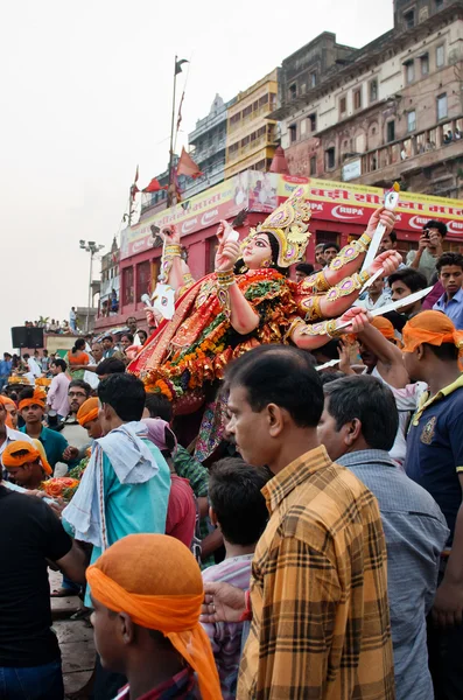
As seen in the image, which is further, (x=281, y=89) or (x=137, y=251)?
(x=281, y=89)

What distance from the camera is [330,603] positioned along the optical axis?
4.64ft

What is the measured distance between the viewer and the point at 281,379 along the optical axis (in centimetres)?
166

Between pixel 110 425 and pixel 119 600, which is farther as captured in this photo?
pixel 110 425

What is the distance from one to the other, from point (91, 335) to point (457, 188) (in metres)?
13.1

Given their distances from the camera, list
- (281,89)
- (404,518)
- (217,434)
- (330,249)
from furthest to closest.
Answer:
(281,89) → (330,249) → (217,434) → (404,518)

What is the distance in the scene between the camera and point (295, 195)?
480cm

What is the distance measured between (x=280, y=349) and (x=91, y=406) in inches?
128

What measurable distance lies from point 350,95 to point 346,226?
52.7 feet

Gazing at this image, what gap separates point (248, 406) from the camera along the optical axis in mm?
1676

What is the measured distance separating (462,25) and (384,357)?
26522mm

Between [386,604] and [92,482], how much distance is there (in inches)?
54.7

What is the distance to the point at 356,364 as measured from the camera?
410 cm

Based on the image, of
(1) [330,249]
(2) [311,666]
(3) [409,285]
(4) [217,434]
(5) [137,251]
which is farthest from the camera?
(5) [137,251]

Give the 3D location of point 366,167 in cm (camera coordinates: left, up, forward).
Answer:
(-540, 728, 2689)

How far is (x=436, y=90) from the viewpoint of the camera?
1045 inches

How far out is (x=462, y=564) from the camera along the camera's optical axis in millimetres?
2361

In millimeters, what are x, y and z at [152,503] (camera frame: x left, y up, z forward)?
(317, -613, 2695)

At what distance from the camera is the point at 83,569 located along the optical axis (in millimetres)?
2736

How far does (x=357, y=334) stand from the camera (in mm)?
3604

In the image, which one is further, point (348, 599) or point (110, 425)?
point (110, 425)

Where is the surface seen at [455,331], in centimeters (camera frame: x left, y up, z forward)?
(-96, 8, 288)

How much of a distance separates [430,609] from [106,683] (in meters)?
1.24
